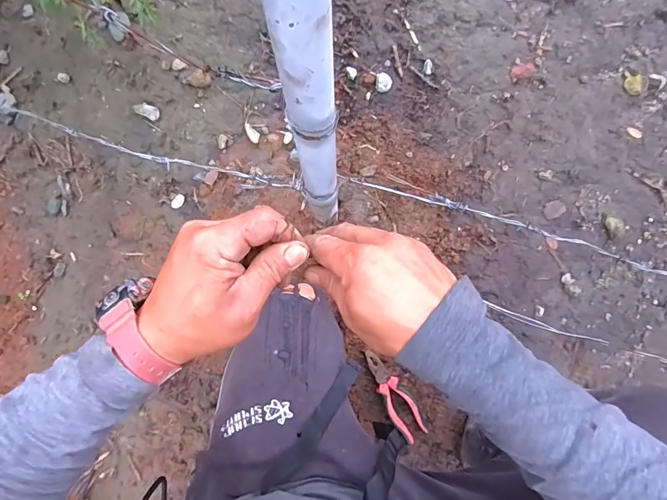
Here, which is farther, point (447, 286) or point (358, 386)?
point (358, 386)

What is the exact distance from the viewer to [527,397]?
24.0cm

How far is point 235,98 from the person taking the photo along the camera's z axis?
0.80 meters

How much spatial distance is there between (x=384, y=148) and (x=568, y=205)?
15.27 inches

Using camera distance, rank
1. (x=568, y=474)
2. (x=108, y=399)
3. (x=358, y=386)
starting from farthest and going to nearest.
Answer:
1. (x=358, y=386)
2. (x=108, y=399)
3. (x=568, y=474)

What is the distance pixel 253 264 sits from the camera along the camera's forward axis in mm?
276

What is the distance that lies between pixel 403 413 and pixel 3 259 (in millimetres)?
833

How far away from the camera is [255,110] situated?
80.8 centimetres

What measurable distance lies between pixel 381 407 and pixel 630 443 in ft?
1.91

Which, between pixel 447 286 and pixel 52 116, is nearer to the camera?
pixel 447 286

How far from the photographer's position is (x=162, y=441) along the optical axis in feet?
2.56

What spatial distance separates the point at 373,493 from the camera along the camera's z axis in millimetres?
423

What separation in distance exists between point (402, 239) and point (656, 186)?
31.54 inches

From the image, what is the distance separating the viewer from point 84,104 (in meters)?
0.78

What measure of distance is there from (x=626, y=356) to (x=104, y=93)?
3.744 feet

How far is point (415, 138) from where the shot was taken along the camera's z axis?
0.81 metres

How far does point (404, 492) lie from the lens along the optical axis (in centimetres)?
45.4

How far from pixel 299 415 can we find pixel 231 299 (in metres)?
0.33

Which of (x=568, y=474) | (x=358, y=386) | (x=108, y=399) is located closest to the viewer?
(x=568, y=474)

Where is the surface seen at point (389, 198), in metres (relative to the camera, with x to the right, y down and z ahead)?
(0.112, -0.104, 0.812)

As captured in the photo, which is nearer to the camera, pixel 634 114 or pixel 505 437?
pixel 505 437

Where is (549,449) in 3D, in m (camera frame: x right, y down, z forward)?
(0.127, 0.117, 0.237)

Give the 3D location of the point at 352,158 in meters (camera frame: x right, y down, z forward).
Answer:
(0.039, -0.184, 0.812)
